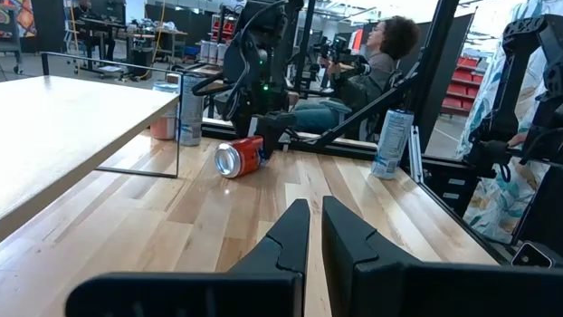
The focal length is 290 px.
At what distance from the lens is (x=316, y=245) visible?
0.094 meters

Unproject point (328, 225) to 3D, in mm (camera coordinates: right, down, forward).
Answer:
(13, 20, 85)

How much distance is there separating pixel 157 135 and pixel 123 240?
14.89 inches

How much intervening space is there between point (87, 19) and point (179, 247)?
17.445 ft

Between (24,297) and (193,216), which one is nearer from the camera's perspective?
(24,297)

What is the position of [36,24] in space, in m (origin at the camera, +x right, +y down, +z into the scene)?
(-3.718, -2.027, 4.447)

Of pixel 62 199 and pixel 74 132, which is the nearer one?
pixel 74 132

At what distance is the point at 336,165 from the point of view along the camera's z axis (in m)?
0.710

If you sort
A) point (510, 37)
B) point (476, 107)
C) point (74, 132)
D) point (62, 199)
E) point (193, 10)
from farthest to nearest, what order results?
point (193, 10) > point (476, 107) > point (510, 37) > point (62, 199) > point (74, 132)

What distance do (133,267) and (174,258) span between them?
0.043 m

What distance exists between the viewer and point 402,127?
2.067ft

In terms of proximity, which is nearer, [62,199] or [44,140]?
[44,140]

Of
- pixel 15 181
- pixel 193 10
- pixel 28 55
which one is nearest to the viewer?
pixel 15 181

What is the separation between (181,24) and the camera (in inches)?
170.01

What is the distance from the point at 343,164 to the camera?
72.5cm

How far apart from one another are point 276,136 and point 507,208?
232.5 centimetres

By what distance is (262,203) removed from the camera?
48.8cm

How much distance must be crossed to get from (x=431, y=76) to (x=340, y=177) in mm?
344

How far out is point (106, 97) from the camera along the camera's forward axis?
0.377 metres

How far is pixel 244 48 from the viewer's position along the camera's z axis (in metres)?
0.480

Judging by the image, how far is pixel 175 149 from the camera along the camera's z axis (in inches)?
25.24

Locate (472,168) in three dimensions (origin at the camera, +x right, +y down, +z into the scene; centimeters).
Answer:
(53.1, 2.7, 80.9)

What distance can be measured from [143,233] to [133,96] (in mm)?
186
